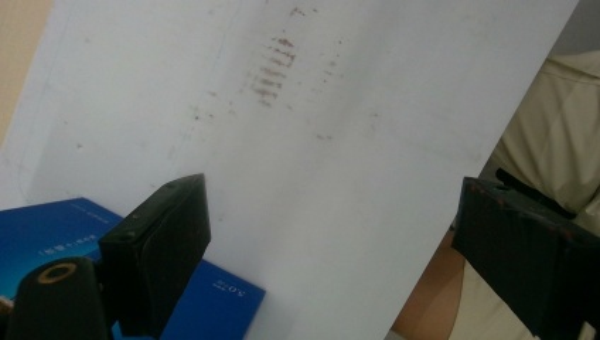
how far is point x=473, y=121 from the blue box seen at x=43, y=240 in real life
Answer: 417 millimeters
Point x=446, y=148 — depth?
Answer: 314 millimeters
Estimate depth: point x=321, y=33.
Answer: 315 millimeters
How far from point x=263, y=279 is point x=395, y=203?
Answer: 166 millimeters
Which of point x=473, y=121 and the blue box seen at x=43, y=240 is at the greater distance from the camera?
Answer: point x=473, y=121
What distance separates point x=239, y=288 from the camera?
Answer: 324 millimeters
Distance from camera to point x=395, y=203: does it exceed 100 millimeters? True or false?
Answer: true
